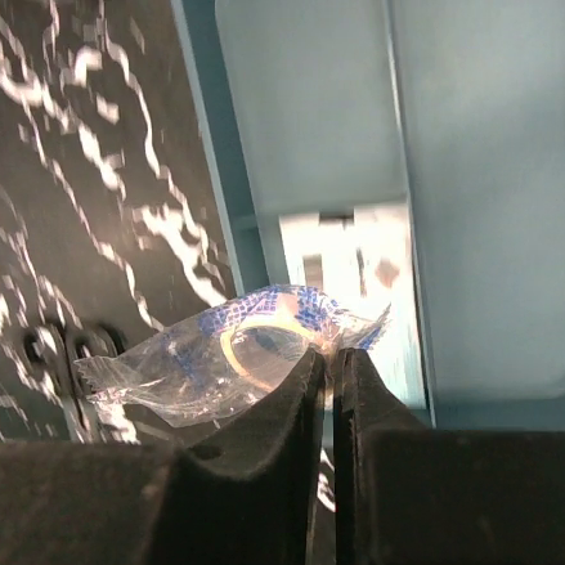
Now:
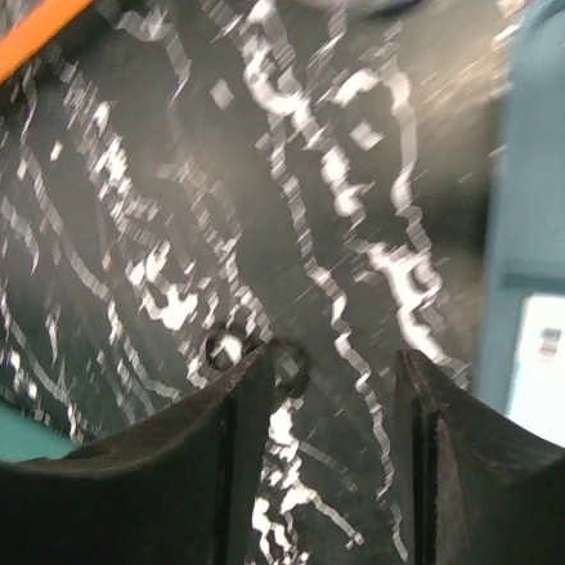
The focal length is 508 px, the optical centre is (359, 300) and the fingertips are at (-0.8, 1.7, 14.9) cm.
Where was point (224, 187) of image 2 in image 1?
out of view
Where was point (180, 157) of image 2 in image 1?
out of view
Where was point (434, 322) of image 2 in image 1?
[213, 272]
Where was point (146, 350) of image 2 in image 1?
out of view
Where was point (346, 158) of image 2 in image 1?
[94, 134]
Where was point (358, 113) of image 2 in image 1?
[91, 90]
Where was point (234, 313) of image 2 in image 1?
[45, 305]
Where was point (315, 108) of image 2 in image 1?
[60, 93]
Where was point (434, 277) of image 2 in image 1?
[199, 229]
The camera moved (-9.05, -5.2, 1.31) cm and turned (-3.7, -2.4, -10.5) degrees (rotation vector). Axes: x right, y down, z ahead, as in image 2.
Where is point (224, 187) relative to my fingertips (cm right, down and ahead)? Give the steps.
Match in image 1: out of view, so can't triangulate
Estimated depth ≈ 24.2 cm
Right of the camera = (x - centre x) · depth / focal length = (224 - 359) · 24.2 / 508 = -6.4 cm
Down from the camera = (y - centre y) · depth / focal length = (187 - 300) · 24.2 / 508 = -5.4 cm
From the fingertips = (right, down, depth) - fingertips = (-6.4, -5.4, 24.2) - (-0.8, 1.7, 14.9) = (-5.6, -7.1, 9.3) cm
Between the fingers? no
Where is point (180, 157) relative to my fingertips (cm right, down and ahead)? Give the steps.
Match in image 1: out of view, so can't triangulate
Estimated depth ≈ 24.2 cm
Right of the camera = (x - centre x) · depth / focal length = (180 - 359) · 24.2 / 508 = -8.5 cm
Down from the camera = (y - centre y) · depth / focal length = (157 - 300) · 24.2 / 508 = -6.8 cm
From the fingertips = (right, down, depth) - fingertips = (-8.5, -6.8, 24.2) - (-0.8, 1.7, 14.9) = (-7.7, -8.5, 9.3) cm
Between the fingers? no
